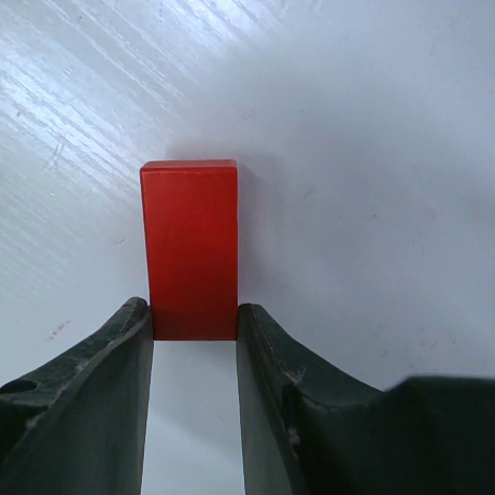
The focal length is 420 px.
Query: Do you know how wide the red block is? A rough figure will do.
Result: 28 mm
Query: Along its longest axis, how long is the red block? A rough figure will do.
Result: 59 mm
